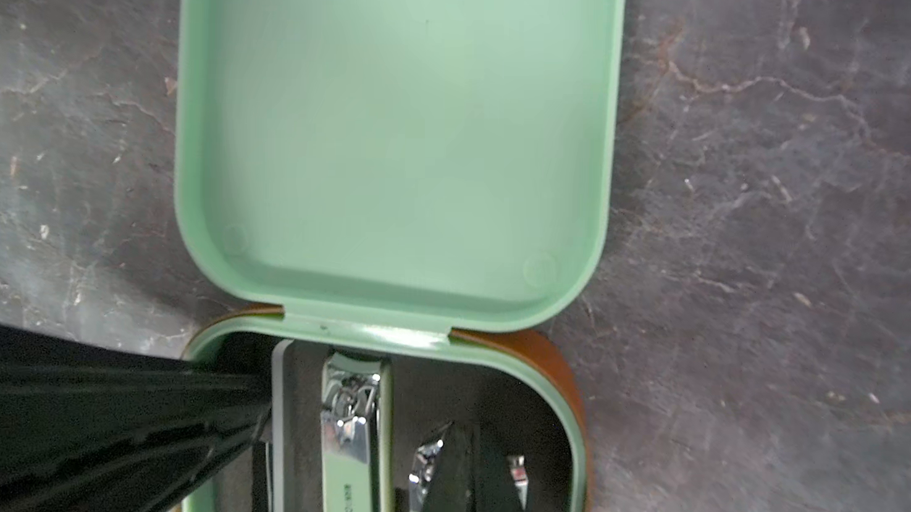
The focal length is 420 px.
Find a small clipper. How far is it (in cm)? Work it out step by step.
Position in the image: (358, 390)
Edges: (323, 478), (389, 477)
Size in pixels = sqrt((389 - 323)^2 + (478 - 477)^2) = 66 px
True size: about 1.7 cm
Distance = focal length * true size / size in pixels = 420 * 1.7 / 66 = 10.8 cm
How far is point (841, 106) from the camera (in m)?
0.096
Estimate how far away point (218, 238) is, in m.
0.117
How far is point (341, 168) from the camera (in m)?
0.109
